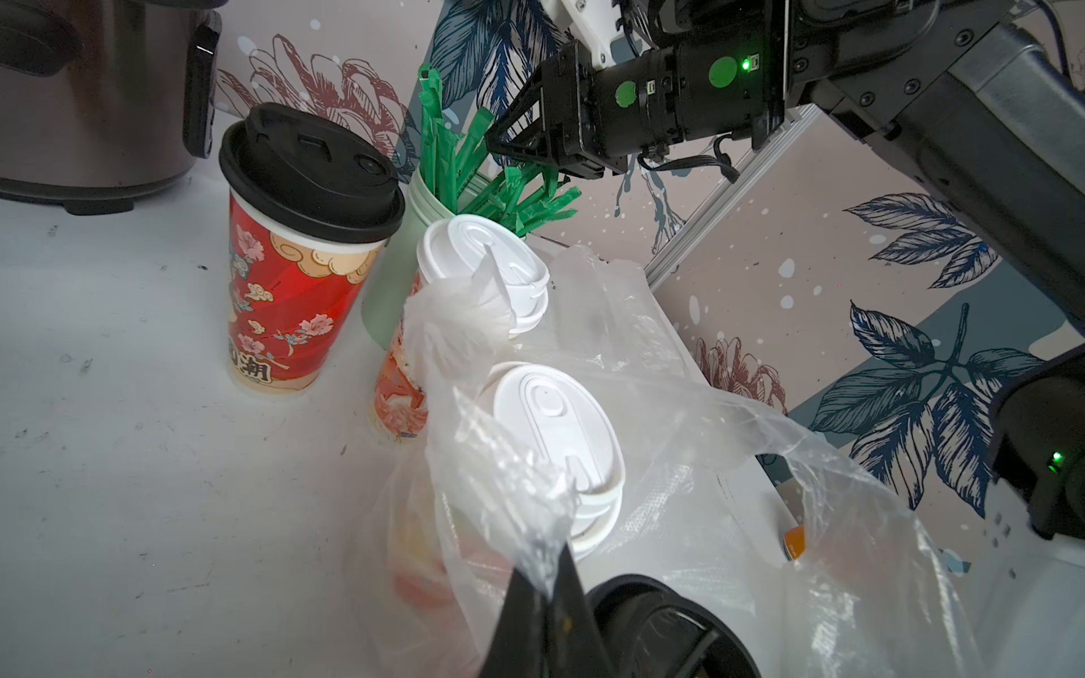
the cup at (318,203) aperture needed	8.1 cm
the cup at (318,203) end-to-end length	16.1 cm
